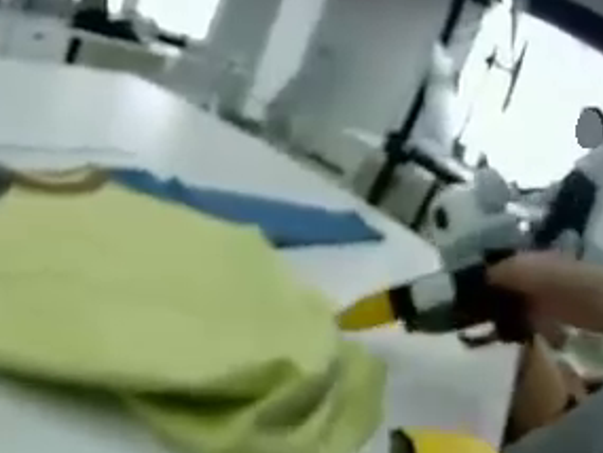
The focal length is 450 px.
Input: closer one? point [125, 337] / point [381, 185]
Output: It's point [125, 337].
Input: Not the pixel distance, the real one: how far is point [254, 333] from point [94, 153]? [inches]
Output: Just about 14.3 in.
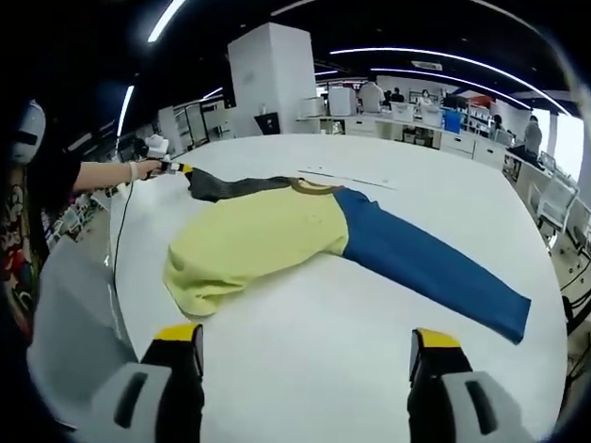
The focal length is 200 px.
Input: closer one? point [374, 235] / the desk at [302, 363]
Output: It's the desk at [302, 363].
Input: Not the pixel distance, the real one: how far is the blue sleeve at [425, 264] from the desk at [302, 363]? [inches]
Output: Just about 7.9 in.
